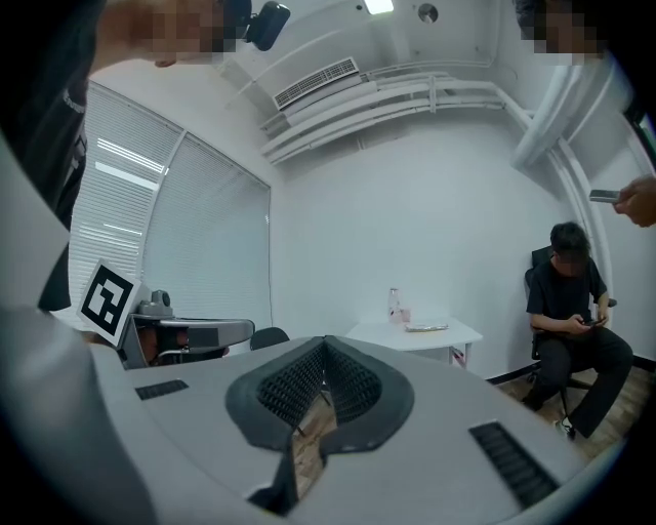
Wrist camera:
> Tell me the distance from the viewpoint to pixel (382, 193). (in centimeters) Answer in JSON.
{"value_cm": 146}
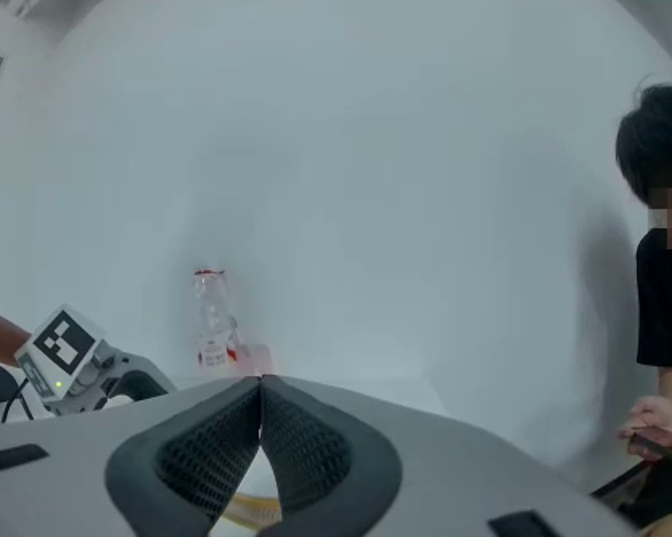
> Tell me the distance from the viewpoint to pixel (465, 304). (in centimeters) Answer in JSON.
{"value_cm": 52}
